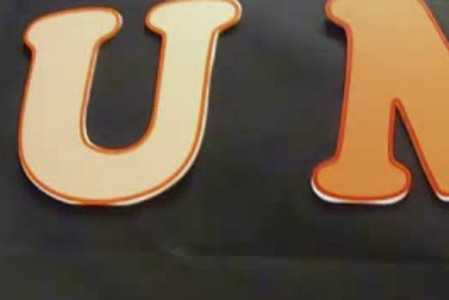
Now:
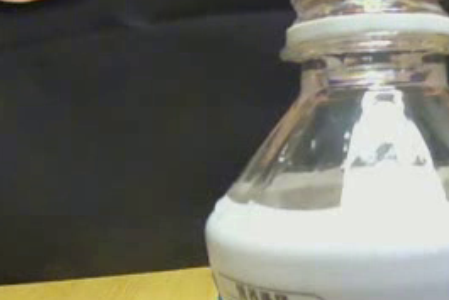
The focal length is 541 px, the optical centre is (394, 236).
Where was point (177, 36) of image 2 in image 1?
[213, 268]
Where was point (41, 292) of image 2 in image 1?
out of view
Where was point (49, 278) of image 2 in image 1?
out of view
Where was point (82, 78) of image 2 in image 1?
[123, 291]
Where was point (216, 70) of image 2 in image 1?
out of view
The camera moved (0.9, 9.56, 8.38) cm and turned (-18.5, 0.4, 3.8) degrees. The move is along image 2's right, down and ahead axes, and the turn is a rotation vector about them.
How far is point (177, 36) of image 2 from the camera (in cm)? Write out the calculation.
Same point in image 1: (213, 268)
Lens distortion: too large to triangulate
Depth ≈ 47.8 cm
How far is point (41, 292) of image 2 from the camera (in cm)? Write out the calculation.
Same point in image 1: out of view, so can't triangulate
Depth ≈ 50.4 cm
